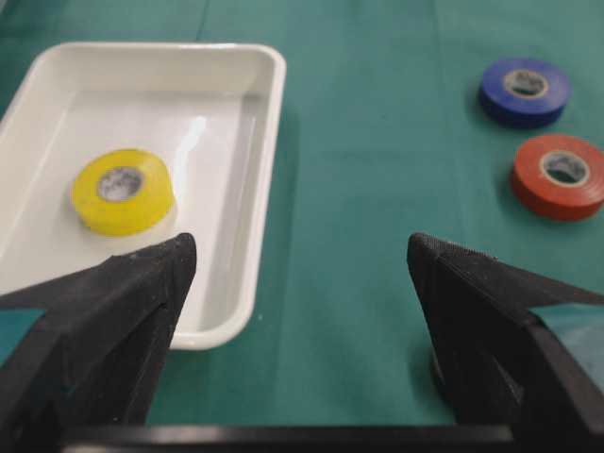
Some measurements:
Q1. please estimate depth for point column 127, row 313
(in cm) Reply in plain English.
A1. From where the picture was taken, point column 127, row 313 is about 11.4 centimeters away.

Q2. So how far away from us is point column 343, row 129 in this picture, in cm? Reply in plain English.
A2. Relative to the camera, point column 343, row 129 sits at a depth of 52.9 centimeters.

Q3. Which one is less deep in the scene, point column 13, row 174 or point column 146, row 25? Reply in plain English.
A3. Of point column 13, row 174 and point column 146, row 25, the shallower in depth is point column 13, row 174.

Q4. In this picture, how far from the camera is point column 590, row 382, in cm? Reply in plain English.
A4. The distance from the camera to point column 590, row 382 comes out to 8.9 centimeters.

Q5. Determine whether point column 375, row 20 is positioned at a distance of less than 90 centimeters from the camera. (Y/N)
A5. Y

